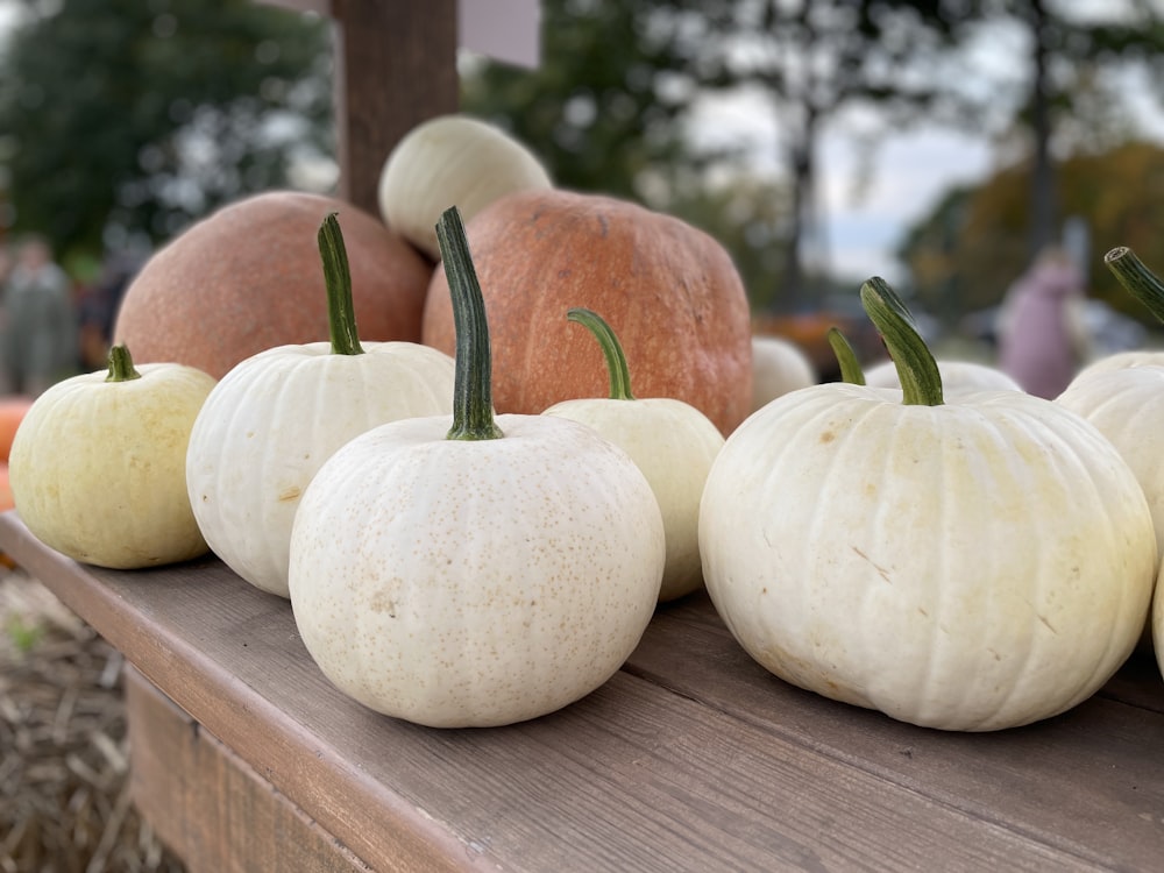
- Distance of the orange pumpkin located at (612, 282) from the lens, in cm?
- 122.8 cm.
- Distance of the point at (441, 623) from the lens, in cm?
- 83.7 cm.
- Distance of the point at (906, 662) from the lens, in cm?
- 85.4 cm.
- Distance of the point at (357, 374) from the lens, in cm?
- 102.9 cm.
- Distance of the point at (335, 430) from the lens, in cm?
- 100.2 cm.
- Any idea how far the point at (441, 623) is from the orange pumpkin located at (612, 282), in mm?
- 483 mm.
